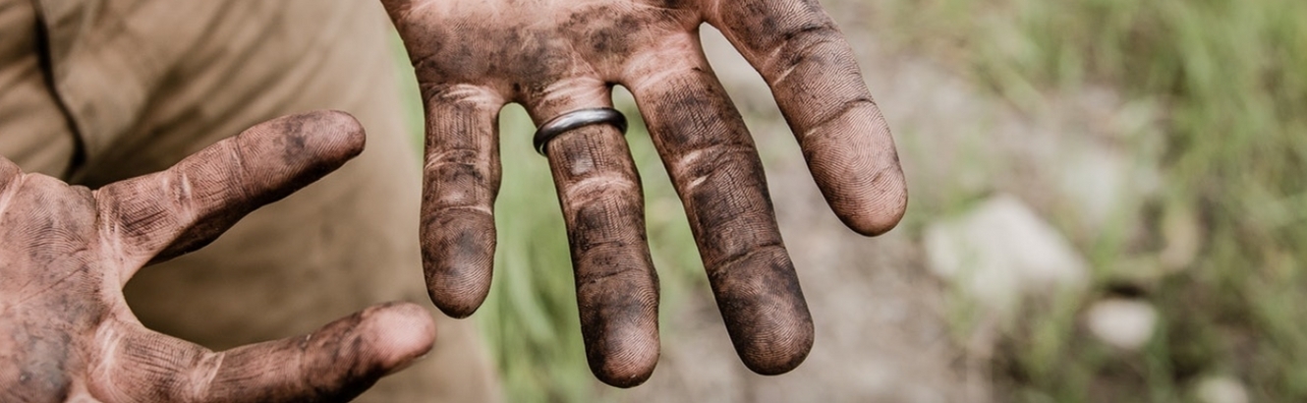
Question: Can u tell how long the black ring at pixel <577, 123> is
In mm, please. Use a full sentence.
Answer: The maximum extent of the black ring at pixel <577, 123> is roughly 23 mm.

